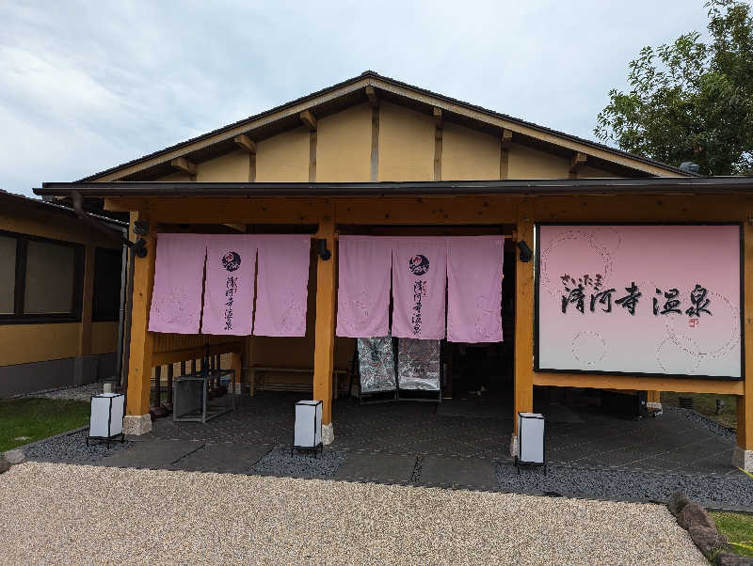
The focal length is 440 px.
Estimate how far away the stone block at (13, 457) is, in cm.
581.4
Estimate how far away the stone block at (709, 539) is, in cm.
395.2
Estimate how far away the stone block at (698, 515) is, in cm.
429.3
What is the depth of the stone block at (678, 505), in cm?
462.5
